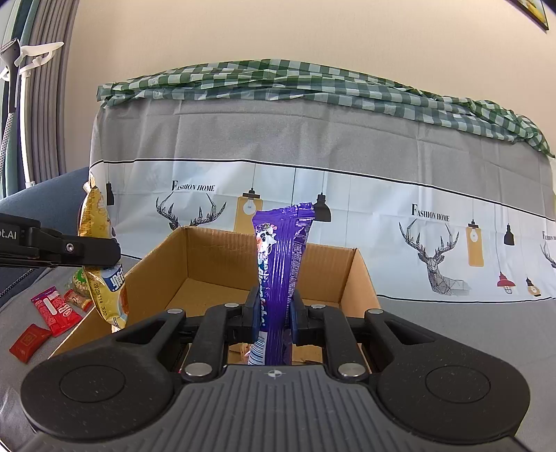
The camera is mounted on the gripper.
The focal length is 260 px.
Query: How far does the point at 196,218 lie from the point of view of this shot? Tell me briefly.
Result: Somewhere near 613 mm.
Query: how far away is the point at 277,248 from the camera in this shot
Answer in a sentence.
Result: I'd say 116 mm.
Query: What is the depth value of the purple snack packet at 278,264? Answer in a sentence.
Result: It's 115 mm away.
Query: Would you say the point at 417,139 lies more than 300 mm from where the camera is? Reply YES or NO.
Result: YES
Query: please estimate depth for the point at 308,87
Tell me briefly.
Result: About 568 mm from the camera.
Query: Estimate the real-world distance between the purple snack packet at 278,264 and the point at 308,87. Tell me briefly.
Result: approx 593 mm
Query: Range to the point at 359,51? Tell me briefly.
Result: About 642 mm.
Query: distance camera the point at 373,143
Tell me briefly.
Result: Estimated at 590 mm.
